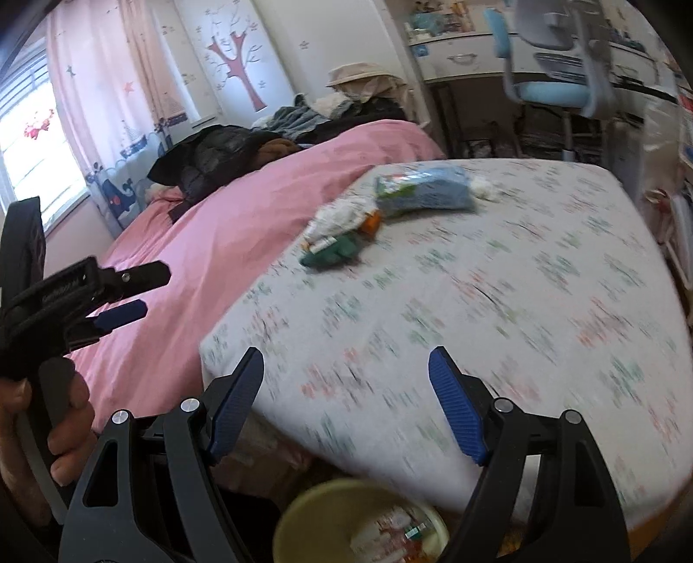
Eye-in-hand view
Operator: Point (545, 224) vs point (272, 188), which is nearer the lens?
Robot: point (545, 224)
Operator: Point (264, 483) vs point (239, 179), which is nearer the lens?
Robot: point (264, 483)
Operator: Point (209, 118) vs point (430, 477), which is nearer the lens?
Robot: point (430, 477)
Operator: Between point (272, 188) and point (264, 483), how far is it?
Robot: 58.3 cm
